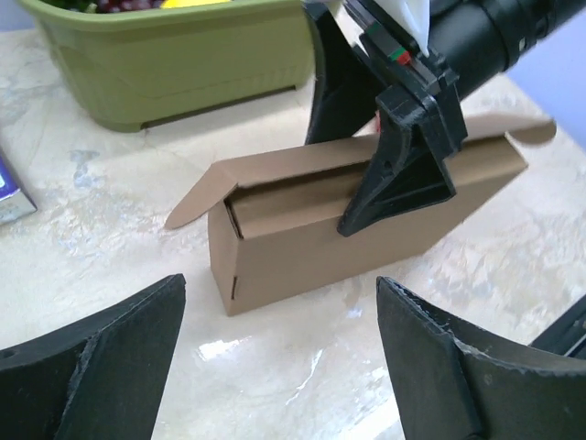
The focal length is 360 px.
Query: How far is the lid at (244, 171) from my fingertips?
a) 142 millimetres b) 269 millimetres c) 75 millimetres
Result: c)
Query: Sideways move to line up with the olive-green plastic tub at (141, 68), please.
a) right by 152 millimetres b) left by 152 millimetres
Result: b)
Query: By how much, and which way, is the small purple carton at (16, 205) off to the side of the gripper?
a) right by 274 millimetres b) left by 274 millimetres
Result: b)
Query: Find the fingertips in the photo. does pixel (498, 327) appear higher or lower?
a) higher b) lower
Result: b)
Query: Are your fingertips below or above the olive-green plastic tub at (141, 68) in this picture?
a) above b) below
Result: b)
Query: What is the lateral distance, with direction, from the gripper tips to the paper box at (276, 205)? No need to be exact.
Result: left by 6 millimetres
